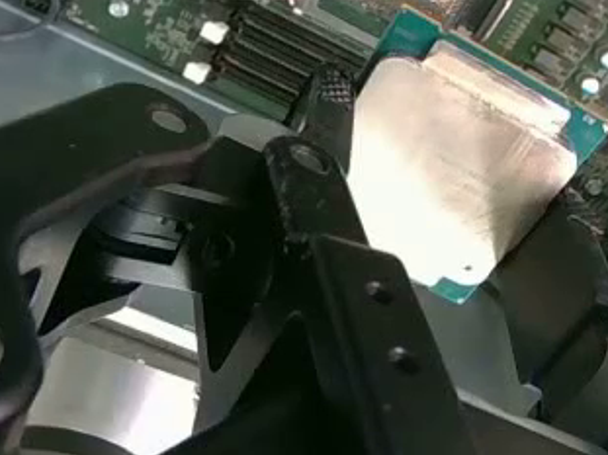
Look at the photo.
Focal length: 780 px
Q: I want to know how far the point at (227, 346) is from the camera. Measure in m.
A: 0.103 m
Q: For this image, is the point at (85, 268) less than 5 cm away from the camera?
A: no
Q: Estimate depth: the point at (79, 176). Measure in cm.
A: 8.8 cm
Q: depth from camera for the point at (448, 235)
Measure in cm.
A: 14.8 cm
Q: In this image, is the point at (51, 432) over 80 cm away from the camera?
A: no
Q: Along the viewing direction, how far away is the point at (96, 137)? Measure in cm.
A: 9.5 cm
